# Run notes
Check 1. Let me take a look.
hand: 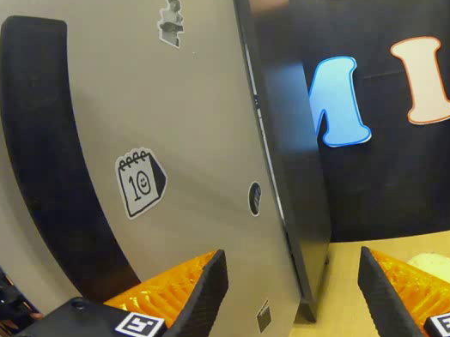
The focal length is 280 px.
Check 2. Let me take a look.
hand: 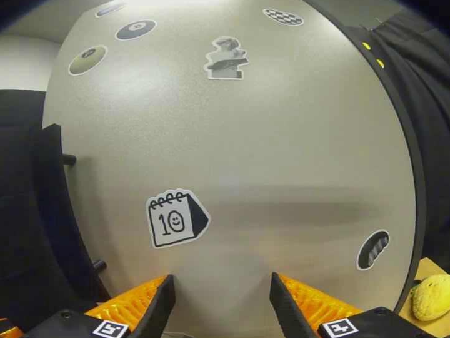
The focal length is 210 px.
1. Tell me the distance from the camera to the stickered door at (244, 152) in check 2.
14.8 centimeters
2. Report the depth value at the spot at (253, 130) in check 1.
33.9 centimeters
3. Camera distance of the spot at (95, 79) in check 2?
14.9 centimeters
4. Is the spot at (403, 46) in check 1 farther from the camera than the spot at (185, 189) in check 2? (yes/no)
yes
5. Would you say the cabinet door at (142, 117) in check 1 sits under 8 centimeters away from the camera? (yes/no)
no
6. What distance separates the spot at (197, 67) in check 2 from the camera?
15.5 centimeters
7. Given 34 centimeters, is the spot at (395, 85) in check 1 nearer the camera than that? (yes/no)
no
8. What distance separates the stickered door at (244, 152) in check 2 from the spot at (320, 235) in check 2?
10.0 centimeters
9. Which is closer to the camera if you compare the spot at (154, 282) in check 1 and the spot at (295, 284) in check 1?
the spot at (154, 282) in check 1
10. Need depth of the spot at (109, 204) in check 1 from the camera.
14.0 centimeters
